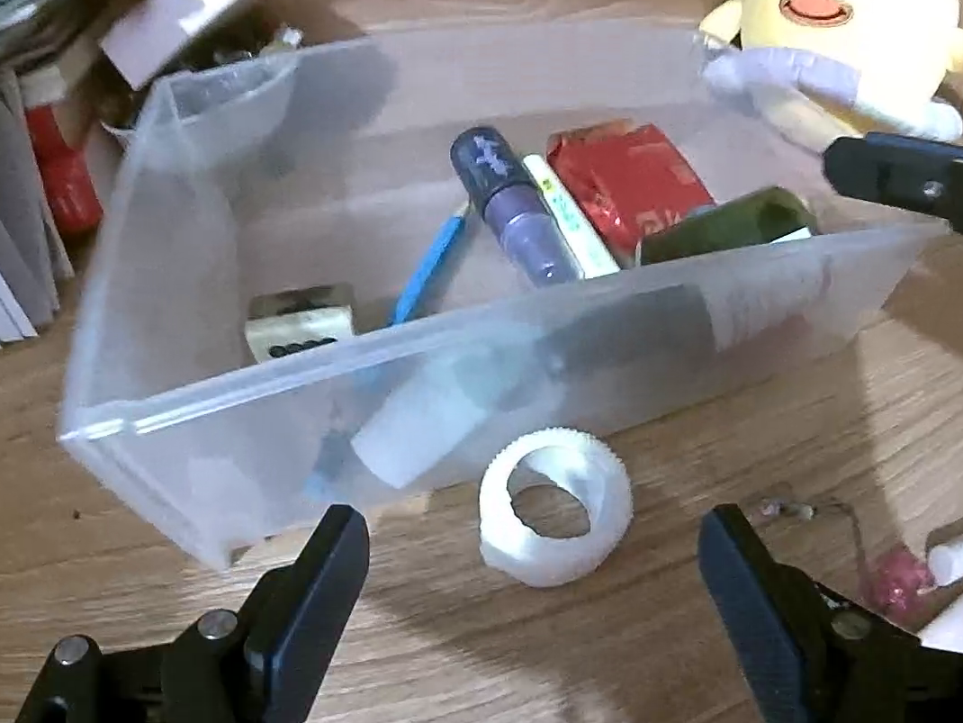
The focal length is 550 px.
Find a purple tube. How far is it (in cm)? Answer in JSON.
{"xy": [513, 211], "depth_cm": 20.2}
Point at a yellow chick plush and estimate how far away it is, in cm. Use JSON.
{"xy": [850, 23], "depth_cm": 23.1}
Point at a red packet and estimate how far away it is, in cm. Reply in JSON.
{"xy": [625, 179], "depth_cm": 22.3}
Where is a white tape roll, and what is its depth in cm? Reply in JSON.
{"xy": [557, 509], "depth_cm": 15.9}
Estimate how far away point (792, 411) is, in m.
0.189
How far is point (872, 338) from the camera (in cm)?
21.9
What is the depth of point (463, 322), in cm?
10.0
